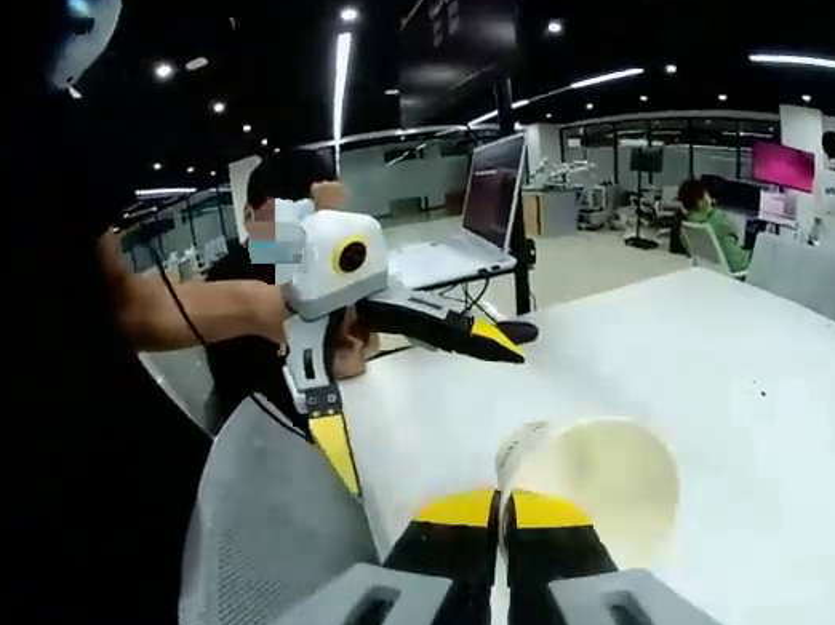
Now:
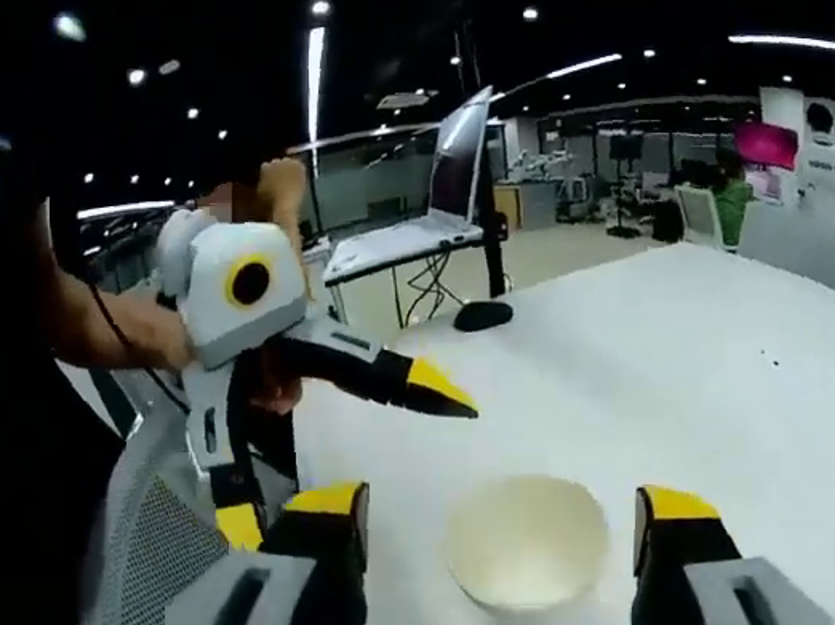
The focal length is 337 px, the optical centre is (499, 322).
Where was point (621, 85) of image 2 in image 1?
[643, 97]
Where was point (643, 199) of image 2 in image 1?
[662, 211]
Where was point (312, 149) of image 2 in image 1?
[335, 145]
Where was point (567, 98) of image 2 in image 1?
[589, 107]
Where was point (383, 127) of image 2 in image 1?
[406, 127]
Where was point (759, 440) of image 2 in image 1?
[738, 456]
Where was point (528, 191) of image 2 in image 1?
[549, 198]
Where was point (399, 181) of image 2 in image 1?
[420, 180]
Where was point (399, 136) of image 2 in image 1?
[422, 137]
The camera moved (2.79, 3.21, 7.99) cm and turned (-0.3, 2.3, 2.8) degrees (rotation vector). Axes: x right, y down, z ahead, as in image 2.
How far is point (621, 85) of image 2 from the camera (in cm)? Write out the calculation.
Match in image 1: (643, 97)
Lens distortion: too large to triangulate
Estimated depth ≈ 407.9 cm
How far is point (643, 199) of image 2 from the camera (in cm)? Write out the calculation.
Match in image 1: (662, 211)
Lens distortion: too large to triangulate
Estimated depth ≈ 425.2 cm
